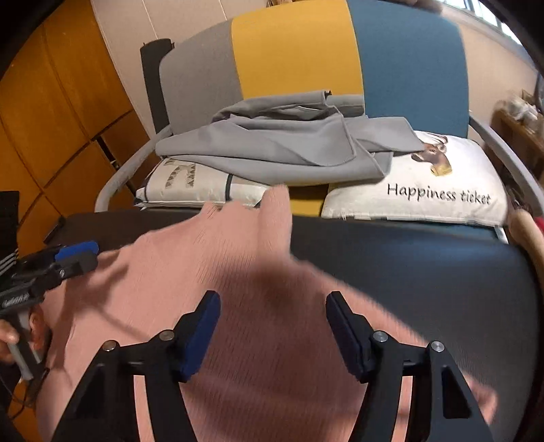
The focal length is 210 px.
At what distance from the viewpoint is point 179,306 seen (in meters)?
0.164

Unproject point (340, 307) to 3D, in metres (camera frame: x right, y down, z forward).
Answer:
(0.034, 0.034, 0.095)

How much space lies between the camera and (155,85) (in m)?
0.659

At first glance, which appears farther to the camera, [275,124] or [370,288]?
[275,124]

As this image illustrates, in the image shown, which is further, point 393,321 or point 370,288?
point 370,288

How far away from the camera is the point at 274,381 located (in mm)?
116

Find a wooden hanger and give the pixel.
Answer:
(525,224)

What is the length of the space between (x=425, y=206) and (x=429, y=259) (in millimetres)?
269

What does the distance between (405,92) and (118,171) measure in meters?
0.968

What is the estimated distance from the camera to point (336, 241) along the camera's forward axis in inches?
7.59

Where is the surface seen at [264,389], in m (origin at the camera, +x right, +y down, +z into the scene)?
(-0.004, 0.099, 0.112)

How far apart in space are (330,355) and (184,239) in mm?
175

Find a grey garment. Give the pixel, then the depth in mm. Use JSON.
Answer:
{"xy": [282, 149], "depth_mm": 435}

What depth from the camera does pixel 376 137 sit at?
36.6cm

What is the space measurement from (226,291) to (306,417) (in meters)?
0.113

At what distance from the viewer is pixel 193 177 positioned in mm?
515

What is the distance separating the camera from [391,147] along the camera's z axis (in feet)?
1.138

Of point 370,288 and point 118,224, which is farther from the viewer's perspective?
point 118,224

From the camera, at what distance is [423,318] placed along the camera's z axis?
0.127 m

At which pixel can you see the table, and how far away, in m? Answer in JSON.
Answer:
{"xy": [408, 258], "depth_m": 0.162}
